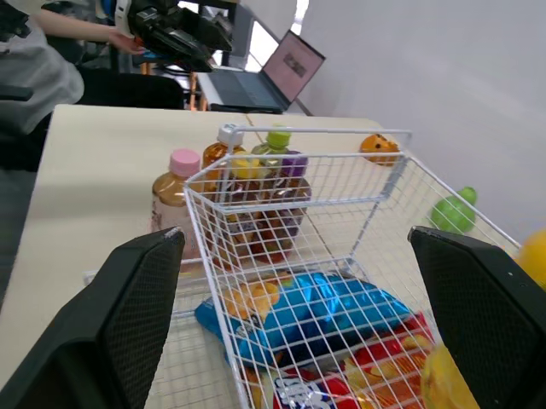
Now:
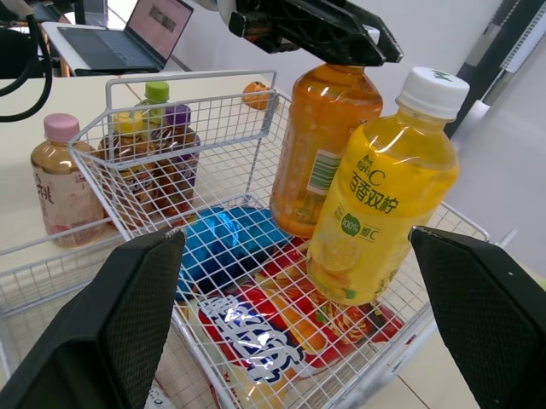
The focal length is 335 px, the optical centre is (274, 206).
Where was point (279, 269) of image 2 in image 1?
[371, 360]
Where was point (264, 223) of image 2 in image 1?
[362, 296]
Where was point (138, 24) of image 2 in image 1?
[272, 68]
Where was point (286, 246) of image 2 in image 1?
[384, 331]
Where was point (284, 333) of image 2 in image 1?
out of view
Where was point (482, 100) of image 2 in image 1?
out of view
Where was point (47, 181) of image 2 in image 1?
[160, 209]
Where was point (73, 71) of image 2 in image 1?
[209, 105]
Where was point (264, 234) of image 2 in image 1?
[359, 309]
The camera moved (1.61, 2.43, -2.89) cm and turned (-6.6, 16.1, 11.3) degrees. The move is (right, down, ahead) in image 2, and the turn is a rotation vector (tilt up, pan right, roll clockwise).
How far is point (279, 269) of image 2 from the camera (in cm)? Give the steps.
Same point in image 1: (371, 360)
Lens distortion: small
With the camera's turn undone = (371, 360) rotated by (6.6, -16.1, -11.3) degrees = (295, 298)
Shift in y = 298 - 269 = 29 px
Pixels from centre = 298 - 206 = 92 px
Depth = (focal length * move down - pixels from centre * move ahead) / shift = (335 * 2.43 - 92 * (-2.89)) / 29 = (814.05 - (-265.88)) / 29 = 1079.93 / 29 = 37.2 cm
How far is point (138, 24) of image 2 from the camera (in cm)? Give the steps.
Same point in image 1: (272, 68)
Lens distortion: small
With the camera's turn undone = (272, 68) rotated by (6.6, -16.1, -11.3) degrees = (138, 24)
Shift in x = 138 - 138 = 0 px, too small to triangulate
Depth by eye ≈ 129.0 cm
